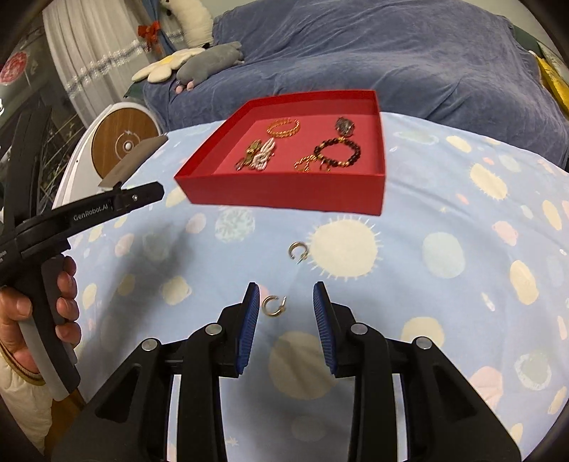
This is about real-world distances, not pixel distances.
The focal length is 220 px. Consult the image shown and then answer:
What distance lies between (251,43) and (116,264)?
1459 mm

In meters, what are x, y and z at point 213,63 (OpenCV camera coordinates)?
(-0.396, -0.932, 0.913)

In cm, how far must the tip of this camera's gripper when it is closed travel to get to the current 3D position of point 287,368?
6.3

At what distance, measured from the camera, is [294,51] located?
34.31 inches

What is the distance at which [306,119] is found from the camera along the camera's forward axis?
35.5 cm

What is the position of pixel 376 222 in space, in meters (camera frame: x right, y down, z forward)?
(0.087, -0.008, 0.194)

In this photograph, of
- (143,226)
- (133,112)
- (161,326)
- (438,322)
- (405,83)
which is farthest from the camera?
(133,112)

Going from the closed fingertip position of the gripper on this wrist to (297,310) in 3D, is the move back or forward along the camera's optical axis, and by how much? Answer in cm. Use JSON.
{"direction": "forward", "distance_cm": 3.3}

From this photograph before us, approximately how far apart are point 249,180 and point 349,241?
11.2cm

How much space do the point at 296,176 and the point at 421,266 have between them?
13.4cm

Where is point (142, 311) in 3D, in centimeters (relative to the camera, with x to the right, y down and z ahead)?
(-15.5, 8.8, 18.9)

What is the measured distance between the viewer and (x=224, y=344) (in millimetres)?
72

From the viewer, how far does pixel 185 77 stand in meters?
0.90

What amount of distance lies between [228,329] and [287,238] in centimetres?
13.4

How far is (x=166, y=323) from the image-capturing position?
176 mm

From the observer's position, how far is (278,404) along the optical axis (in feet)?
0.39

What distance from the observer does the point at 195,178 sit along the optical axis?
23.1cm

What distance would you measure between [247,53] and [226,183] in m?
1.39

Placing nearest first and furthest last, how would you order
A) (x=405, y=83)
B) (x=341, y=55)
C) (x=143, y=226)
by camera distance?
(x=143, y=226)
(x=405, y=83)
(x=341, y=55)

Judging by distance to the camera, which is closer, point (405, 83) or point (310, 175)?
point (310, 175)

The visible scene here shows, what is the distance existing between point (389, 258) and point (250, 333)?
133 mm

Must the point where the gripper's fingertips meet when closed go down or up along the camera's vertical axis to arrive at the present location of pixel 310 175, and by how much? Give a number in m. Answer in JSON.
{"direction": "up", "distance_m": 0.084}

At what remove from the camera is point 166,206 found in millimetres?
294

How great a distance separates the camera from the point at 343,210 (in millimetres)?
206

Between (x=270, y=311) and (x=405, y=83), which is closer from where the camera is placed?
(x=270, y=311)

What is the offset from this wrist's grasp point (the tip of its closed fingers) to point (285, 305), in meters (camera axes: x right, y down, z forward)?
(-0.001, 0.023, 0.038)

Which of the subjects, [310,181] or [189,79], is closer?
[310,181]
